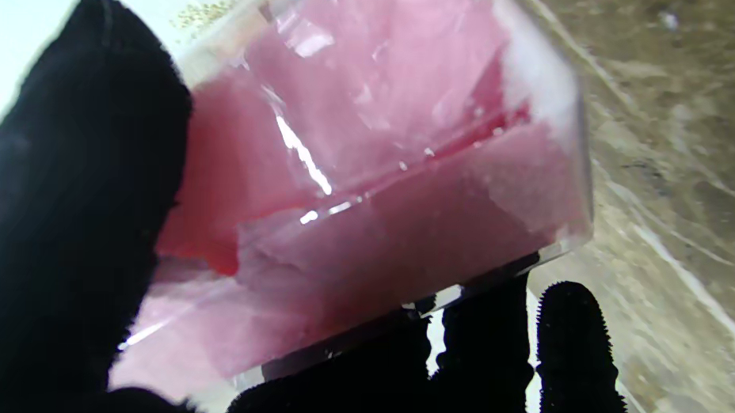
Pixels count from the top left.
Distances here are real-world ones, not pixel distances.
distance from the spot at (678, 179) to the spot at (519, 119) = 3.8 inches
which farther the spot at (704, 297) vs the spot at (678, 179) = the spot at (704, 297)
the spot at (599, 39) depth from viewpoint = 5.5 inches
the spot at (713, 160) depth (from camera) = 5.0 inches
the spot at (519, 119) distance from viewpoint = 3.2 inches
